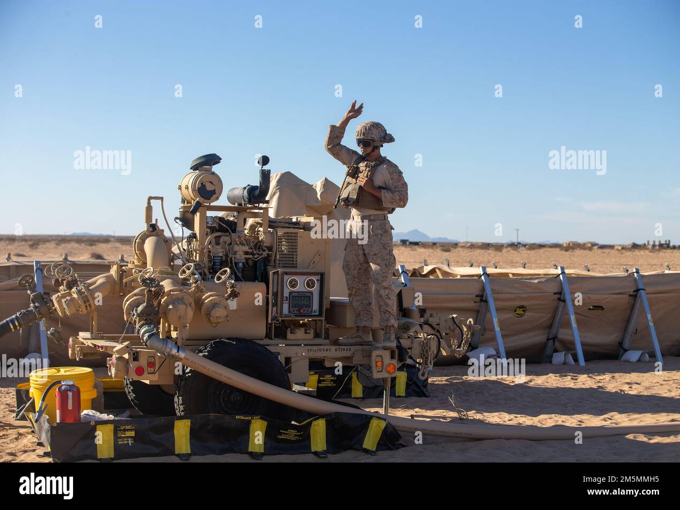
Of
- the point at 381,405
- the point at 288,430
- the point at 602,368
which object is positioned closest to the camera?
the point at 288,430

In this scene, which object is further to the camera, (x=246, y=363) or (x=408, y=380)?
(x=408, y=380)

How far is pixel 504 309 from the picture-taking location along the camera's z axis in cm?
1223

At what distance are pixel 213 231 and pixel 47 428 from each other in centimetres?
269

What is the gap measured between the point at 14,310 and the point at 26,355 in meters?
0.67

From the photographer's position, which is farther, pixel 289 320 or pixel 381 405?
pixel 381 405

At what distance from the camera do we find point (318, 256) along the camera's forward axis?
7976 millimetres

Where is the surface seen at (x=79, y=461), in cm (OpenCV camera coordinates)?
(-210, 166, 588)

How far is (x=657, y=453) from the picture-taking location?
6671mm

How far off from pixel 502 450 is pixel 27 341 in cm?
715

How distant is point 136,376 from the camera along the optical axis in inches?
262

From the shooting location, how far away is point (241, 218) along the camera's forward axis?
8.05 m

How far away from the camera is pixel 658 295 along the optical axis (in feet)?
42.6

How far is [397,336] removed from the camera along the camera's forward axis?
27.0ft

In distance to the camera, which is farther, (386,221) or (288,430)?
(386,221)

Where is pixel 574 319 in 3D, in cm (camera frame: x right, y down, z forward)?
(395, 108, 1229)

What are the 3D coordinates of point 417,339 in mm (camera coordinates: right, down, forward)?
(883, 953, 8274)

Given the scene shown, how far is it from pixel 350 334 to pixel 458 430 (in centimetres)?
170

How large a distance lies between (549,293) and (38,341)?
8.15m

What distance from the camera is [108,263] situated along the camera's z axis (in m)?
12.5

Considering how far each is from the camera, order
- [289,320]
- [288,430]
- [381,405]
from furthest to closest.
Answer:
[381,405], [289,320], [288,430]

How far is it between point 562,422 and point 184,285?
4485 mm

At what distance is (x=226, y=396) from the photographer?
678cm
